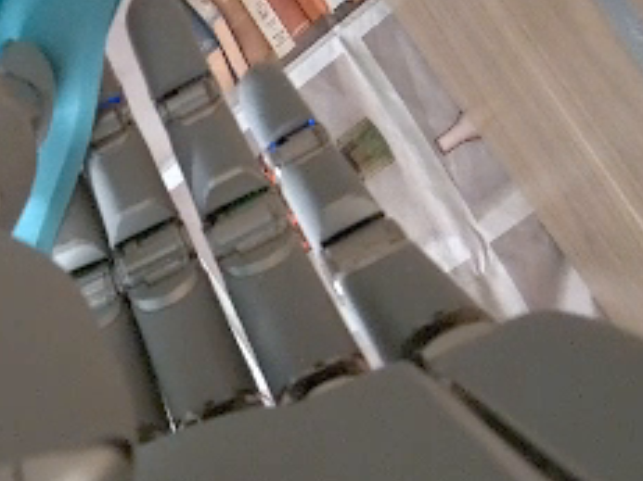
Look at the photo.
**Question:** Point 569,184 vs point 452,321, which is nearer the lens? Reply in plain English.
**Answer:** Point 452,321, I think.

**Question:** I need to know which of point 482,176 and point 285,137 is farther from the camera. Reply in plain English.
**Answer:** I think point 482,176.

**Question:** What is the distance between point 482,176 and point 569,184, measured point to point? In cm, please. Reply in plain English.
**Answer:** roughly 10.3 cm

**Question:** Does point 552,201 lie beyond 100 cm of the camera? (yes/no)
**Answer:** no

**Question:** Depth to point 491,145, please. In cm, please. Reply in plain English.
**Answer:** 54.3 cm from the camera.

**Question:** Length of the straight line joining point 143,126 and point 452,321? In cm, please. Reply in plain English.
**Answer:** Looks like 44.9 cm.

